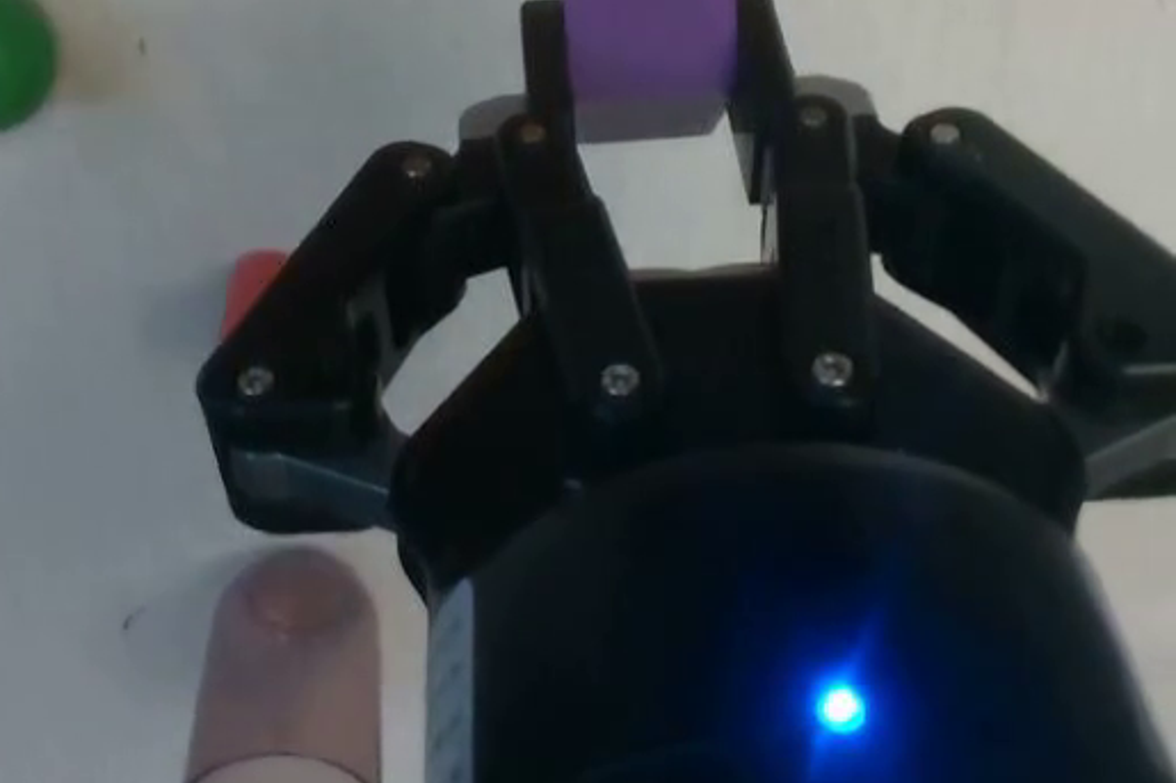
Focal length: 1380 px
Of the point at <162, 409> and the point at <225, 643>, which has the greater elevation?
point at <225, 643>
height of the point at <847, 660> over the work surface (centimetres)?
32
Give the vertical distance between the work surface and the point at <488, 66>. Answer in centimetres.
0
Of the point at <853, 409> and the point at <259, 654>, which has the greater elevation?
point at <853, 409>
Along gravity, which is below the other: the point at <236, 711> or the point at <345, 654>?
point at <345, 654>
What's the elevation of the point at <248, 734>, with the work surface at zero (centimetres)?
9
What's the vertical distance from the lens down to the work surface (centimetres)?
39
